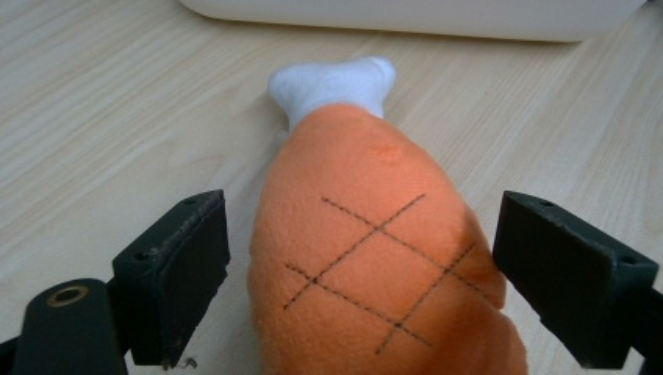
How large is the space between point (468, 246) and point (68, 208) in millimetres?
151

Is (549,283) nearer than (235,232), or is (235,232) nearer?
(549,283)

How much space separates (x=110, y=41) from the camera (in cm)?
16.9

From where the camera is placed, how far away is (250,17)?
0.552ft

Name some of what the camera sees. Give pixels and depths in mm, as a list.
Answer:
- orange plush drumstick (376, 258): 90 mm

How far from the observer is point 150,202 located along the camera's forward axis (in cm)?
13.9

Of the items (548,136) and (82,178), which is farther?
(548,136)

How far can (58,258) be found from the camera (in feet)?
0.42

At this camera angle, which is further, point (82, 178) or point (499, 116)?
point (499, 116)

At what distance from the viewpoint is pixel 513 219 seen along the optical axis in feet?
0.28

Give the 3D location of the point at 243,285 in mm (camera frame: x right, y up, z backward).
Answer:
(-34, -37, -129)

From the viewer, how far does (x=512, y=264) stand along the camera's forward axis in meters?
0.09

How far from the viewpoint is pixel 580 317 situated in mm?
68

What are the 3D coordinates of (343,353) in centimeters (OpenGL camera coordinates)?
(0.3, -4.0, -8.2)

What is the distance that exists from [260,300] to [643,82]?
226 mm

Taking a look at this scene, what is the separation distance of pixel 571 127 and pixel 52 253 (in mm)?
237

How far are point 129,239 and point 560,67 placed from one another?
0.744 feet

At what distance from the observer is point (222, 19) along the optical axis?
18.0cm
